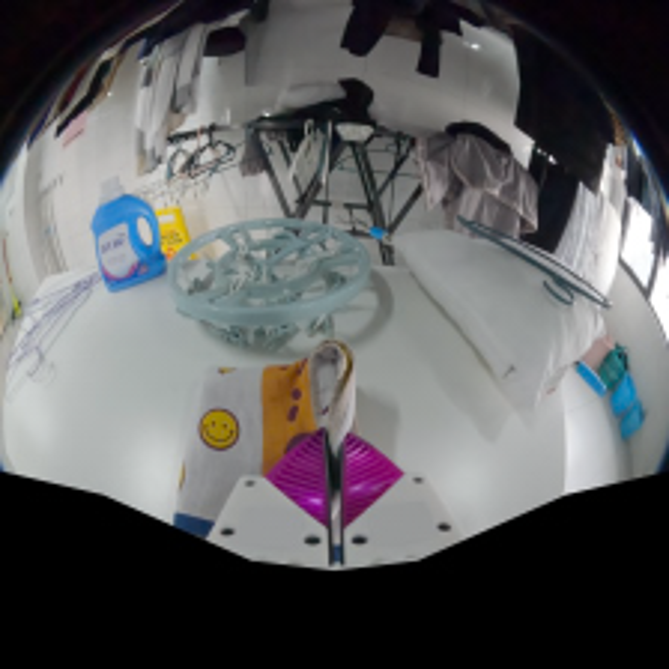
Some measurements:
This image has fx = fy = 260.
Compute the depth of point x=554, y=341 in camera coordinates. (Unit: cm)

Around 22.8 cm

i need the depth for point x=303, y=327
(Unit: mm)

Around 359 mm

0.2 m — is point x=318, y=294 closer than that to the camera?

No

